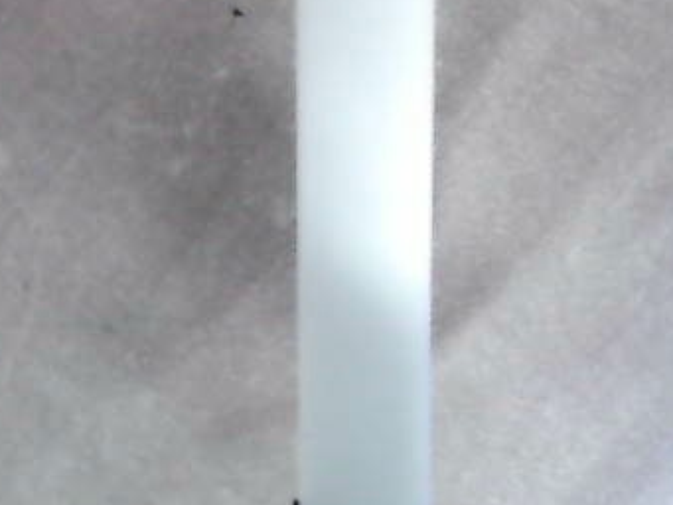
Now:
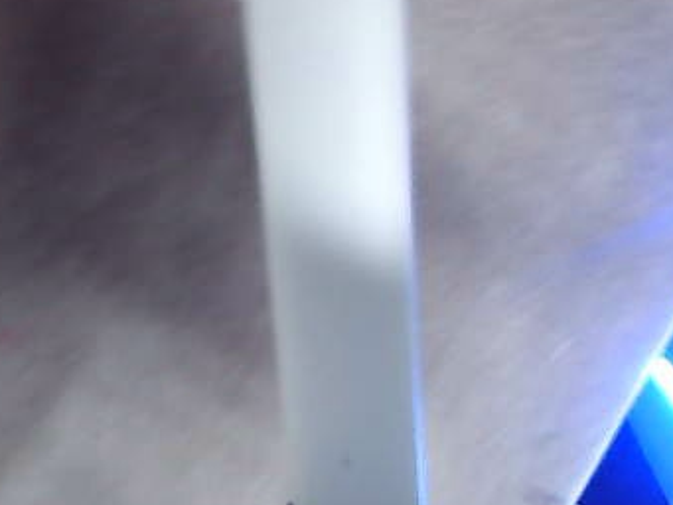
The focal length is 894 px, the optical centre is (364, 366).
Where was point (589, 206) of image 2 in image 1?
out of view
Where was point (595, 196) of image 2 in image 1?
out of view
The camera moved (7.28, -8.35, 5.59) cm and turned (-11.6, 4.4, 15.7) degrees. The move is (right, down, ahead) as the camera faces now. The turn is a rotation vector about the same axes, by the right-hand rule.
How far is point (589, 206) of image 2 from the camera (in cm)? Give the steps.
Same point in image 1: out of view, so can't triangulate
Estimated depth: about 20.8 cm
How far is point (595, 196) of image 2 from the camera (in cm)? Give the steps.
Same point in image 1: out of view, so can't triangulate
Estimated depth: about 20.8 cm
